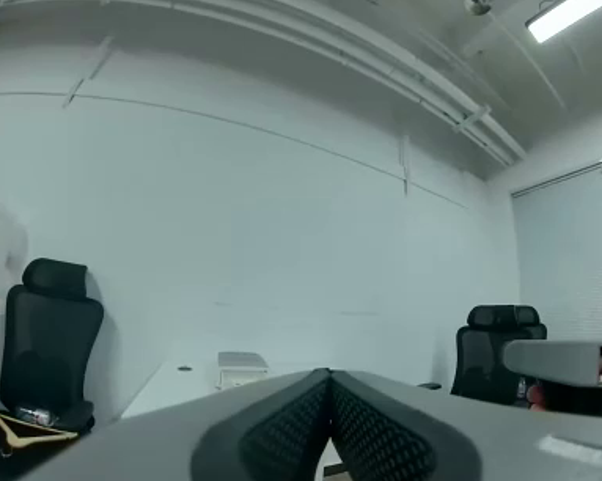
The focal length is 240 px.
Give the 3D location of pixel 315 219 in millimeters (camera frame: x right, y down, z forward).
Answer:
(86, -132, 1454)

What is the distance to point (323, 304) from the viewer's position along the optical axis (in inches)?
52.53

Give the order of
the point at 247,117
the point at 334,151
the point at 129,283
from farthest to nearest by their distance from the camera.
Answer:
the point at 334,151, the point at 247,117, the point at 129,283

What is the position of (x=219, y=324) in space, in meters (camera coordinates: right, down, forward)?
(-0.415, 0.415, 1.129)

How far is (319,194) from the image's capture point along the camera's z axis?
4.957ft

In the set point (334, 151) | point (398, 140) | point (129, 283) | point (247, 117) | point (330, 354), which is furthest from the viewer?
point (398, 140)

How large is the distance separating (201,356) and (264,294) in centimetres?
44.4

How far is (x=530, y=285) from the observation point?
1.639 m

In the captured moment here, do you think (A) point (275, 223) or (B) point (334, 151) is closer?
(A) point (275, 223)

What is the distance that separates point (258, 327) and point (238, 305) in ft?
0.512

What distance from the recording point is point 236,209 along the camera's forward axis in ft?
4.273

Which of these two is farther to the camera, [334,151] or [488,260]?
[488,260]

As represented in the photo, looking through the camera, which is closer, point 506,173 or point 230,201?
point 230,201

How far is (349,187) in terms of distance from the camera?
5.267 ft

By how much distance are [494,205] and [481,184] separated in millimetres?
304

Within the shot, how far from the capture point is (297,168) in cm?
150.0

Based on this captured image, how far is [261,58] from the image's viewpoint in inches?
64.73

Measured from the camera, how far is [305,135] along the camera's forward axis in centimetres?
158.9

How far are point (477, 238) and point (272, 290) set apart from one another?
2.124 metres

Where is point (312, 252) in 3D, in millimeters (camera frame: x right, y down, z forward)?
(64, 69, 1394)

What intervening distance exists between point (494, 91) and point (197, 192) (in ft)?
9.832

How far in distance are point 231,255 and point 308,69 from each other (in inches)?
65.37

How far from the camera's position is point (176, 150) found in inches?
49.69
